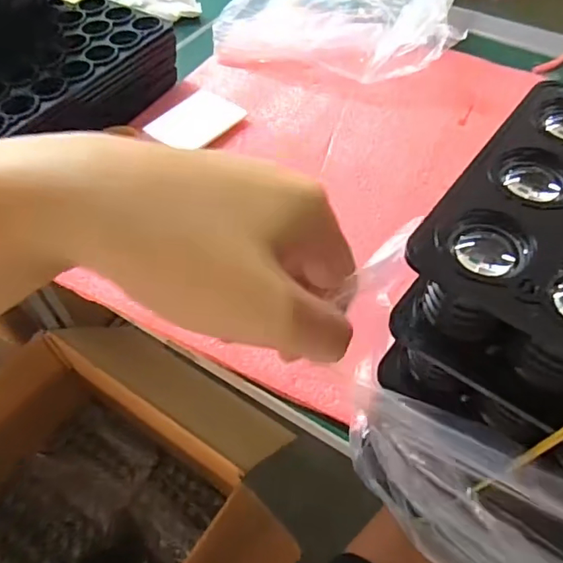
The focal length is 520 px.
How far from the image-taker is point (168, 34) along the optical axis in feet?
1.466

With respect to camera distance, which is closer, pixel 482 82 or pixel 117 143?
pixel 117 143

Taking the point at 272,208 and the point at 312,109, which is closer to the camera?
the point at 272,208

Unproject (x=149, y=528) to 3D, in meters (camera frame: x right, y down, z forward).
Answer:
(-0.220, 0.412, 0.893)

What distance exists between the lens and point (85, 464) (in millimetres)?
949

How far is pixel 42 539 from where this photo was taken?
879mm

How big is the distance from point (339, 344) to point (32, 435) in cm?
91.0

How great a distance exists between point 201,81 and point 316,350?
39.2cm

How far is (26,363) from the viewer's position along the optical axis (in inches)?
34.44

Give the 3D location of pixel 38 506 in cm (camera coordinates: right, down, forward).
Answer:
(-40.4, 37.5, 89.7)

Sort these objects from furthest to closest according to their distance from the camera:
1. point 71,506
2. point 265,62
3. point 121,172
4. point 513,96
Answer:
1. point 71,506
2. point 265,62
3. point 513,96
4. point 121,172

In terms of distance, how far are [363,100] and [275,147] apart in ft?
0.311

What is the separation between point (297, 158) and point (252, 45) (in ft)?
0.481

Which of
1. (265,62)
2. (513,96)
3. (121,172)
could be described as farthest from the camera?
(265,62)

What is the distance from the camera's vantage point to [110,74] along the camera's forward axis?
421mm

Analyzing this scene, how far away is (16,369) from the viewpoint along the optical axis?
2.827 ft

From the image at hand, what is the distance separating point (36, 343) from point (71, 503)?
0.907 feet

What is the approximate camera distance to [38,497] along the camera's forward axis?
0.906 meters

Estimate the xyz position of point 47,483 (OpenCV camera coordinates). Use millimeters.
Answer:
(-398, 344, 918)

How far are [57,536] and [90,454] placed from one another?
139 mm

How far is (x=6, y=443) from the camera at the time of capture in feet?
2.864

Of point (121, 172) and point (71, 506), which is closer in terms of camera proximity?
point (121, 172)

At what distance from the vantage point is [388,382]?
0.188 metres
